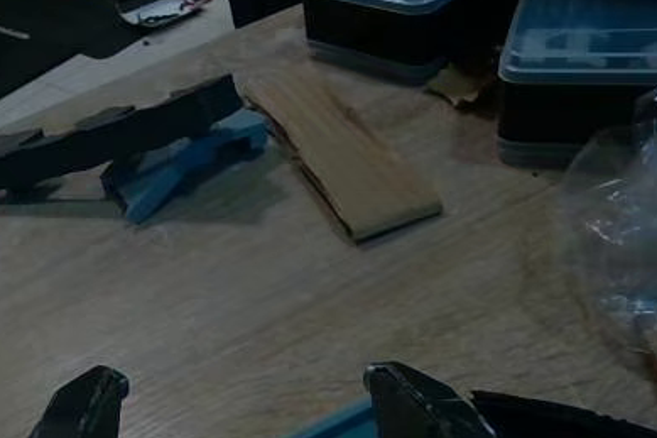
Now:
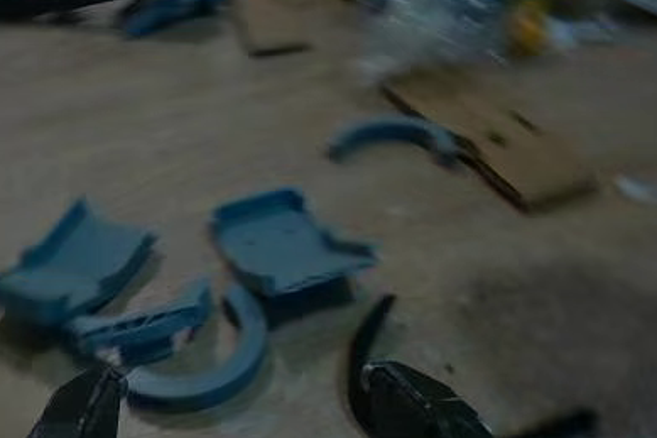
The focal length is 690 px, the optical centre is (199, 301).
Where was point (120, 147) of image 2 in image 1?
out of view
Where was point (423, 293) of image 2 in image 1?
out of view
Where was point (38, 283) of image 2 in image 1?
out of view
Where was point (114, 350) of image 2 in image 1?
out of view
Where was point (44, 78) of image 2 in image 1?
[18, 329]
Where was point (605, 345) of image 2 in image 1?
out of view
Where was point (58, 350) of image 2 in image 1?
out of view
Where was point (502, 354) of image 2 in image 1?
out of view
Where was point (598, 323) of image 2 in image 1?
out of view
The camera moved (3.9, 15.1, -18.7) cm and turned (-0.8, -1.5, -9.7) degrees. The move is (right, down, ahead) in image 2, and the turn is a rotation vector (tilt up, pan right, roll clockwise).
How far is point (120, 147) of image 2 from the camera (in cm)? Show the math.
Match in image 1: out of view, so can't triangulate
Estimated depth: about 39.7 cm
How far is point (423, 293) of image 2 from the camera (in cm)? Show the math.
Match in image 1: out of view, so can't triangulate
Estimated depth: about 28.3 cm
